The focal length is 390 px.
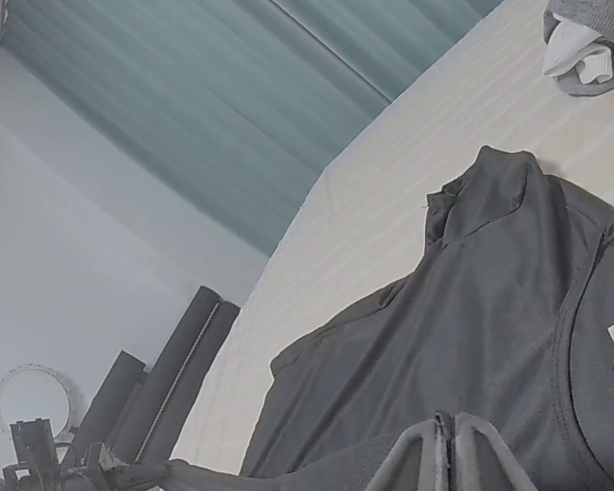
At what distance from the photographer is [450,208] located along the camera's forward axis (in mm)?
443

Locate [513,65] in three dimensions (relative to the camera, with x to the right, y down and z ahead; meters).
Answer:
(0.357, -0.331, 0.599)

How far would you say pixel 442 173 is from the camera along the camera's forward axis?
0.585 metres

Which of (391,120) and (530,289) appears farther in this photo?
(391,120)

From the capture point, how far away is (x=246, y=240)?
9.608ft

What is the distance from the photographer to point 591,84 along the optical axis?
1.060 ft

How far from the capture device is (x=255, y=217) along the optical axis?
2.715m

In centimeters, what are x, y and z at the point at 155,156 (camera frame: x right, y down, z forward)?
(-103.5, -57.0, 266.1)

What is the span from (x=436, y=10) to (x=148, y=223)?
2.204m

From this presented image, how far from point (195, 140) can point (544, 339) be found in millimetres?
2448

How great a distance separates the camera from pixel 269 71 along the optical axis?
1.912m

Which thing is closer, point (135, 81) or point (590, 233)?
point (590, 233)

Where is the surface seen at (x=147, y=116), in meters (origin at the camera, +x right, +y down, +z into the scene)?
(-1.027, -0.770, 2.442)

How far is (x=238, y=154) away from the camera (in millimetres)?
2370

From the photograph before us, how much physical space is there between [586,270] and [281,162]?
2151 millimetres

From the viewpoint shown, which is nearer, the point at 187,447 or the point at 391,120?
the point at 187,447

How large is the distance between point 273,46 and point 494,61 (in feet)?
4.419

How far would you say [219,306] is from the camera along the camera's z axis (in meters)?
2.720

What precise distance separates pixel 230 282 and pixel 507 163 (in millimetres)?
2567

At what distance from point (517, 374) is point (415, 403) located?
0.108m

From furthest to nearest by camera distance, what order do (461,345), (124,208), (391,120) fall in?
(124,208) → (391,120) → (461,345)

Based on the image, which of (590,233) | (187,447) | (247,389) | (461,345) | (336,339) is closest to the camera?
(590,233)

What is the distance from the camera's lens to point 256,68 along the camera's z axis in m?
1.923
